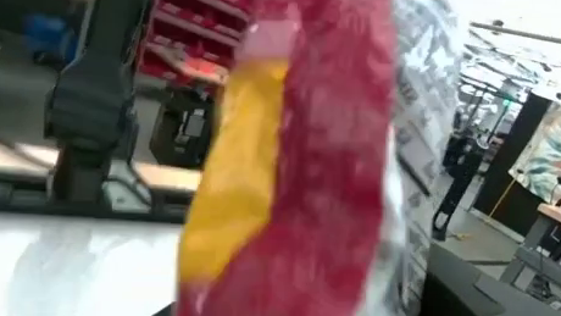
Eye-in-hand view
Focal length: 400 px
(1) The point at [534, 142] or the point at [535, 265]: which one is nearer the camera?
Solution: The point at [535, 265]
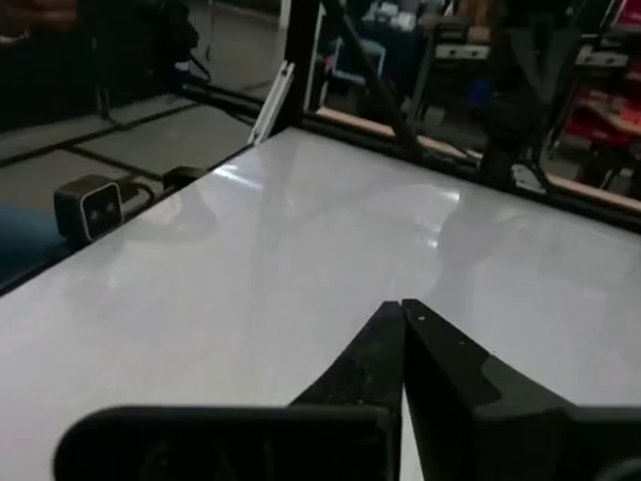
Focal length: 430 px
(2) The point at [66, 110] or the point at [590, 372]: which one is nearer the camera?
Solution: The point at [590, 372]
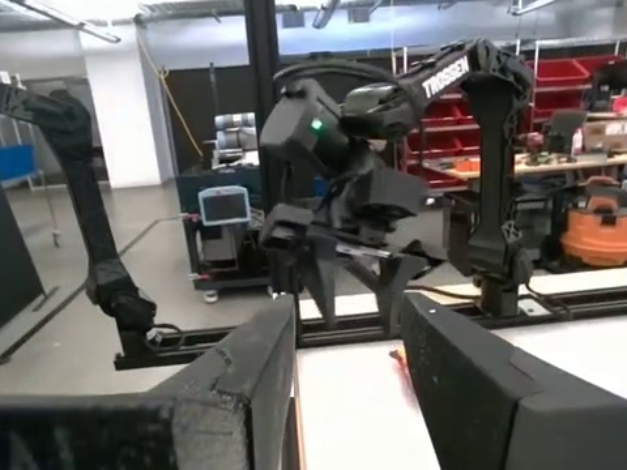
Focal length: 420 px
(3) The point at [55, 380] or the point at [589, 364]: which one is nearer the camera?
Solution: The point at [589, 364]
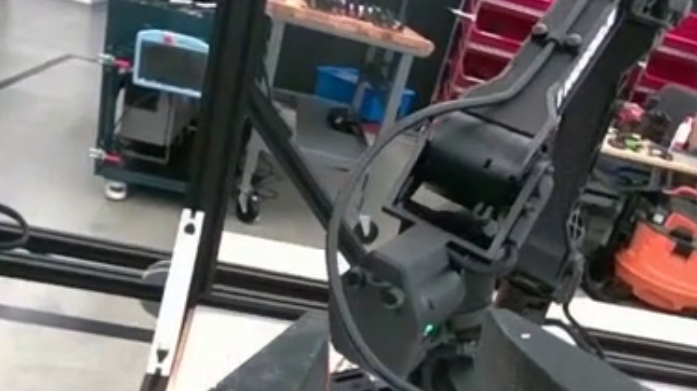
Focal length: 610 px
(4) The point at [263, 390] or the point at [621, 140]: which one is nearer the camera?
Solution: The point at [263, 390]
